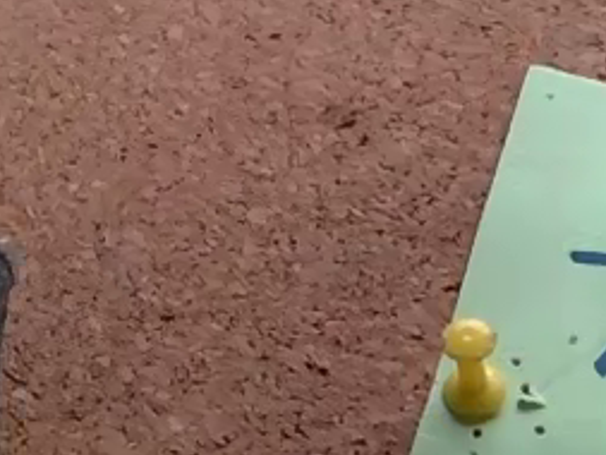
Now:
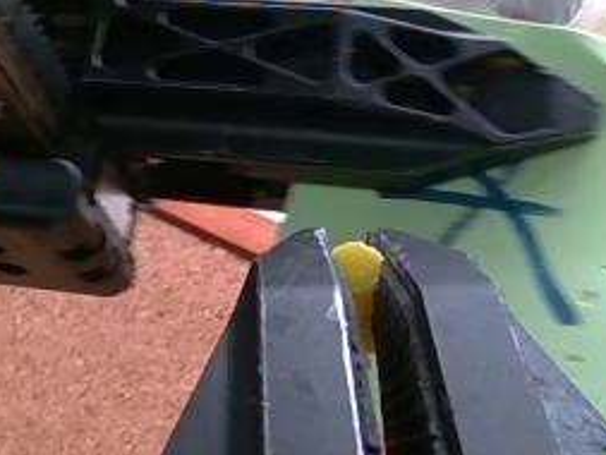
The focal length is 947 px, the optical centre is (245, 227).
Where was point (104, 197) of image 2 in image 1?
out of view
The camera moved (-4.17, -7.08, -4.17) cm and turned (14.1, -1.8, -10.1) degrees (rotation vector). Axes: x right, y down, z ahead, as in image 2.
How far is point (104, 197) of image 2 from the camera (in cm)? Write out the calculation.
In image 1: out of view, so can't triangulate
Depth by eye ≈ 14.4 cm
